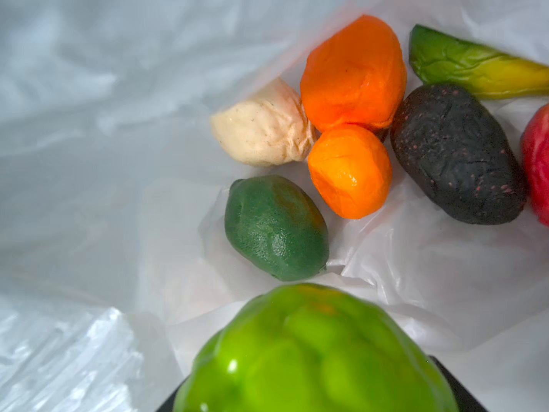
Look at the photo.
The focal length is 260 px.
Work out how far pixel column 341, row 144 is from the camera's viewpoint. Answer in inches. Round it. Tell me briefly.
Depth: 6 inches.
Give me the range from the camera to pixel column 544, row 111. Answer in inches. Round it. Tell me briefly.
The camera is 5 inches from pixel column 544, row 111.
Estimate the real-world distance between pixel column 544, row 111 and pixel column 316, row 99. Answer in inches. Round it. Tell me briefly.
About 5 inches apart.
